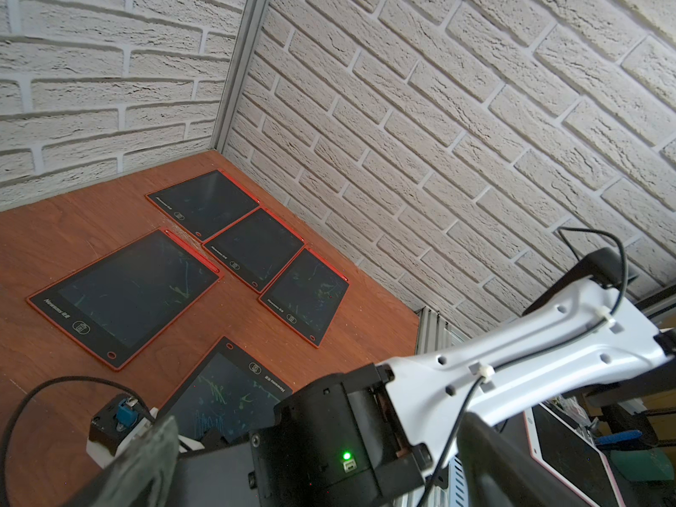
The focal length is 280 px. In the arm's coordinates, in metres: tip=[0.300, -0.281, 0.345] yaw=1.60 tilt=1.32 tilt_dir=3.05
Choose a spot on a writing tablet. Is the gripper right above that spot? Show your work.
Writing tablet: pixel (111, 305)
Spot straight below the gripper: below the picture
Offset right in the picture ≈ -0.170 m
Offset up in the picture ≈ 0.219 m
Picture right, in the arm's axes = (cos(yaw), sin(yaw)) = (cos(1.60), sin(1.60)) = (-0.029, 1.000)
Picture up, in the arm's axes = (-sin(yaw), cos(yaw)) = (-1.000, -0.029)
Move = offset right · picture right + offset up · picture up = -0.170 · (-0.029, 1.000) + 0.219 · (-1.000, -0.029) = (-0.214, -0.176) m
New position = tip + move = (0.300, -0.281) + (-0.214, -0.176) = (0.086, -0.457) m
Distance to move = √((-0.214)² + (-0.176)²) = 0.277 m
Lined up (within 0.02 m)? 0.277 ≥ 0.02, so no
